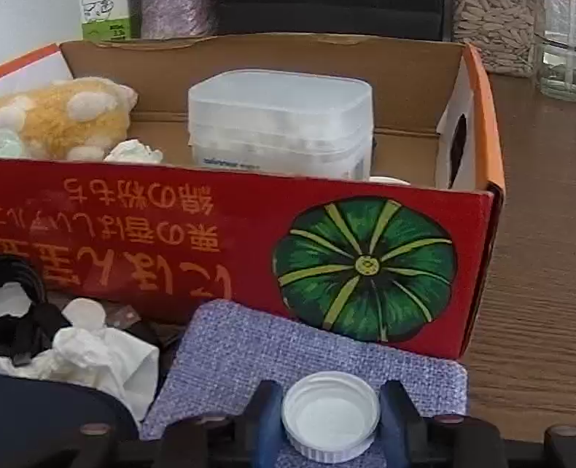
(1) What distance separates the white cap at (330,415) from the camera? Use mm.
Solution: 154 mm
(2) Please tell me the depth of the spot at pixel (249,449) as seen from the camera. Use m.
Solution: 0.092 m
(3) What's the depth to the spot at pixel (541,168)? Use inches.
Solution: 13.2 in
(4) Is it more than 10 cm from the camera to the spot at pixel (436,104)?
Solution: yep
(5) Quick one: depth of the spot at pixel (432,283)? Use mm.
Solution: 167 mm
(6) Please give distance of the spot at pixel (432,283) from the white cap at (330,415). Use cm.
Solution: 5.2 cm
